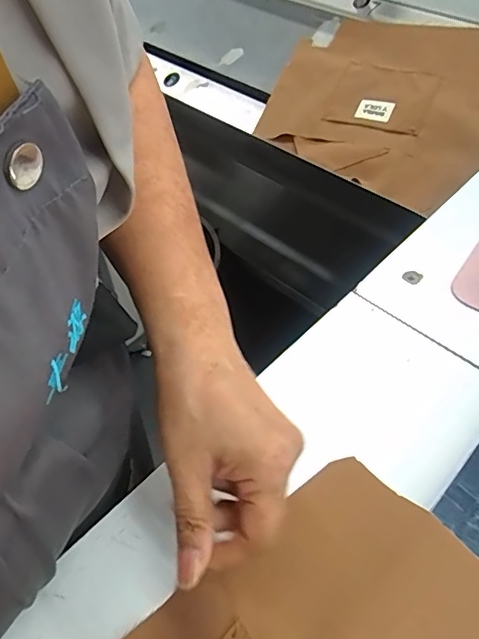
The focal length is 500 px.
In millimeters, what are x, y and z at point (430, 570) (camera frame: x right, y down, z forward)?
(105, 137, 287)

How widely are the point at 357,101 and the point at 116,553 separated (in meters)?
0.78

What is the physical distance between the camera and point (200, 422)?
0.874ft

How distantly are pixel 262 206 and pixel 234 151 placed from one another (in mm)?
690

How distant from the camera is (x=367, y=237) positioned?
1.39 meters

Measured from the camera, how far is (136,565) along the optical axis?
1.050ft

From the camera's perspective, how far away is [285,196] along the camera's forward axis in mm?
1563

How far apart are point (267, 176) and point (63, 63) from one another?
1456 mm

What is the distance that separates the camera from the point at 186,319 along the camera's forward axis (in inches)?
11.04

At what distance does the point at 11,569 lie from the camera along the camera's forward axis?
24.7 centimetres

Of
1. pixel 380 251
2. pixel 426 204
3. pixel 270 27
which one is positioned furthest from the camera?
pixel 380 251

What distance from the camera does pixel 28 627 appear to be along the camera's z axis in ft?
0.99

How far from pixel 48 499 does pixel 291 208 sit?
1418mm

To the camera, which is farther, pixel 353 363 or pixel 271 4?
pixel 271 4

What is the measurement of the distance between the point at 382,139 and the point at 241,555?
2.299 ft

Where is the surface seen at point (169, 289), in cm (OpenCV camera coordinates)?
(-3.9, -1.7, 28.2)

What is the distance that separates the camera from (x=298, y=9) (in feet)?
3.22

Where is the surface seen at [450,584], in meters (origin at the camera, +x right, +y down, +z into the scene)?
(0.113, 0.141, 0.281)

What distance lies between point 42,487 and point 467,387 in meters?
0.30

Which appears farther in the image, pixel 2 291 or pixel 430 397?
pixel 430 397

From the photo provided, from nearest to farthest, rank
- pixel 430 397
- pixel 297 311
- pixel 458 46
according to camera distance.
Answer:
pixel 430 397
pixel 458 46
pixel 297 311

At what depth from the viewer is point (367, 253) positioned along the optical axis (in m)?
1.43

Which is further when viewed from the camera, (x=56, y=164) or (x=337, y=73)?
(x=337, y=73)
